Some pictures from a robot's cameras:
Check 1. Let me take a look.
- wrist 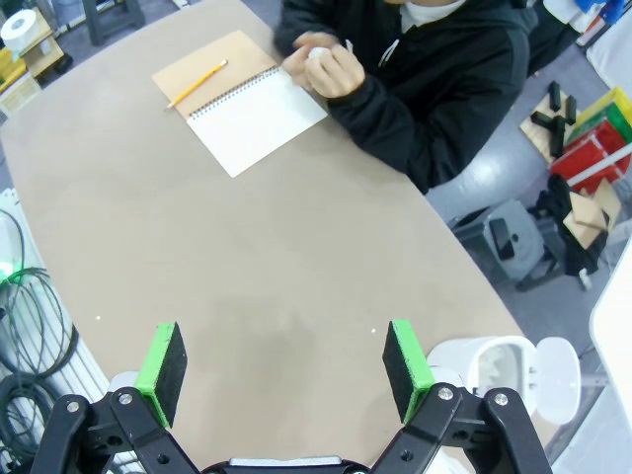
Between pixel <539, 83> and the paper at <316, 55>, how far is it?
2.460 m.

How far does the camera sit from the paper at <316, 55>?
0.447 m.

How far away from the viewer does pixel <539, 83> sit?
2.072 m.

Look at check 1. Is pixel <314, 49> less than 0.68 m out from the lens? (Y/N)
Y.

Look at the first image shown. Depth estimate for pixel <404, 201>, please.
0.601 m.

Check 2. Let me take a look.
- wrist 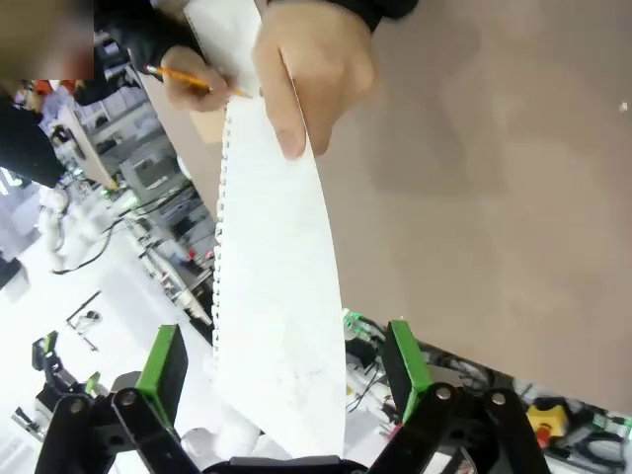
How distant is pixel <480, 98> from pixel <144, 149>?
2.211 m.

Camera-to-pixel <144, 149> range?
2.025 m.

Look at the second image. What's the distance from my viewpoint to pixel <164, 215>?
2.264 m.

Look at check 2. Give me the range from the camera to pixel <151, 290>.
2.409 m.

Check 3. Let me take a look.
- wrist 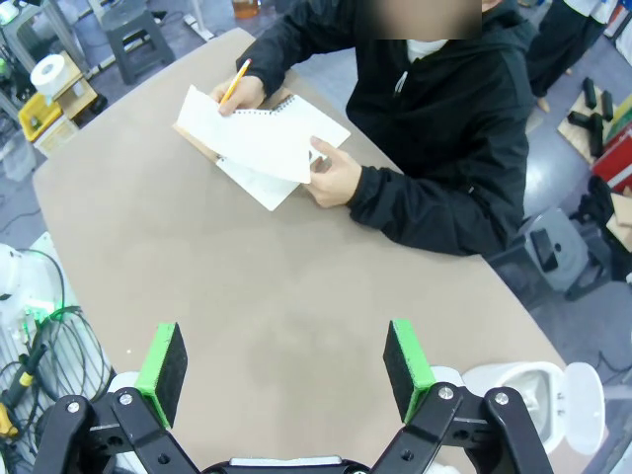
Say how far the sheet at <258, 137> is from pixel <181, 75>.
0.322 m.

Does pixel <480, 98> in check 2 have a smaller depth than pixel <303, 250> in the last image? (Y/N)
Y.

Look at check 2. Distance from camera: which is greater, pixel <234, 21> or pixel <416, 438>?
Pixel <234, 21>.

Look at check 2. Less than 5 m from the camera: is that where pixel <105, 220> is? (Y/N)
Y.

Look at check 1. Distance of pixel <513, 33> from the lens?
0.429 m.

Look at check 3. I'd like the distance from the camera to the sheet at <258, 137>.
0.540 m.

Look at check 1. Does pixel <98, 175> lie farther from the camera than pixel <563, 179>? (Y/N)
N.

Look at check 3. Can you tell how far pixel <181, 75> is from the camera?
0.687 m.

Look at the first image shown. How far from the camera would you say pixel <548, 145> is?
1.909 m.

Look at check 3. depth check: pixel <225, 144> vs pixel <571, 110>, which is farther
Pixel <571, 110>.

